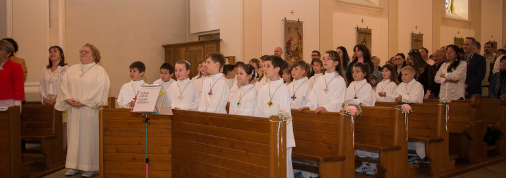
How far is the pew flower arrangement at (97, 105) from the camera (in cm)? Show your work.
Edges: (90, 103), (107, 105)
Real size ≈ 21.4 cm
Size in pixels = √((107 − 90)² + (105 − 103)²) = 17 px
Focal length ≈ 410 px
Distance = focal length × real size ÷ size in pixels = 410 × 21.4 ÷ 17 = 516.1 cm
